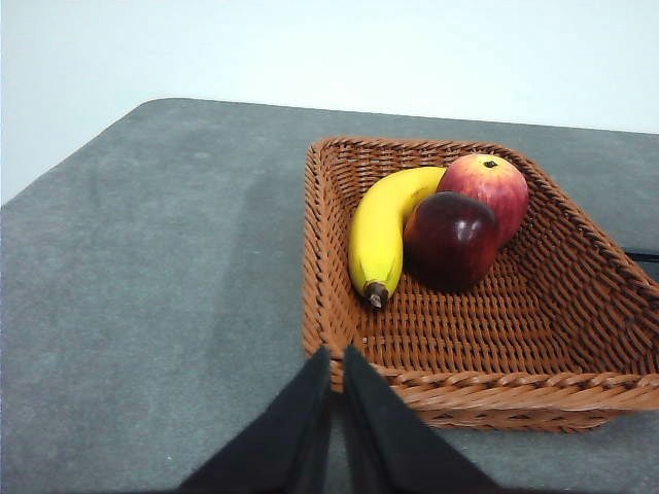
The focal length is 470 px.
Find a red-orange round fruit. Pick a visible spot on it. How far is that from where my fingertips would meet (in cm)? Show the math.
Where the fingertips would meet: at (341, 359), depth ~ 12.3 cm
Red-orange round fruit: at (486, 182), depth ~ 33.8 cm
Ahead = object depth - fingertip depth = 33.8 - 12.3 = 21.5 cm
Right of the fingertips ~ 10.7 cm
Down from the fingertips ~ -7.7 cm
Distance = sqrt(ahead**2 + right**2 + down**2) = sqrt(21.5**2 + 10.7**2 + (-7.7)**2) = 25.2 cm
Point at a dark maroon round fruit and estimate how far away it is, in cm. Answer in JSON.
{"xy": [451, 238], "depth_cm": 30.1}
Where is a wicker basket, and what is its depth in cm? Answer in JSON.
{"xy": [494, 381], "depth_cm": 19.5}
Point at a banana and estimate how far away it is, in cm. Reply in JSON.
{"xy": [383, 232], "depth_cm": 31.7}
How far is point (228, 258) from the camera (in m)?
0.36
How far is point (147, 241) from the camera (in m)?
0.38
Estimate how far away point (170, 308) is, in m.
0.31
